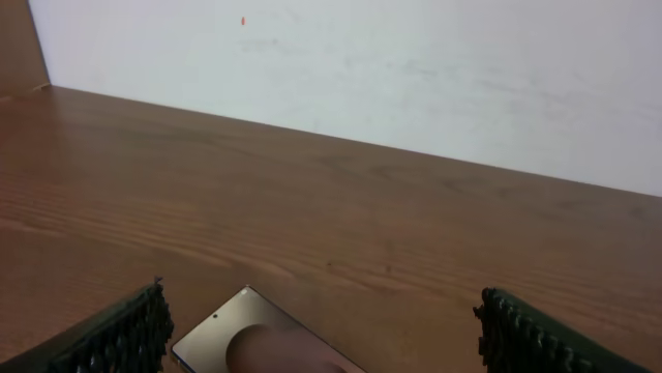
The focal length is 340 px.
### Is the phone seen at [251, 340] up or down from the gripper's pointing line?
Down

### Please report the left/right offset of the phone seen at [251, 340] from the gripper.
Left by 6.1 centimeters

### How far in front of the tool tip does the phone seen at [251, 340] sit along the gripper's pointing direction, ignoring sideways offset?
About 10.3 centimeters

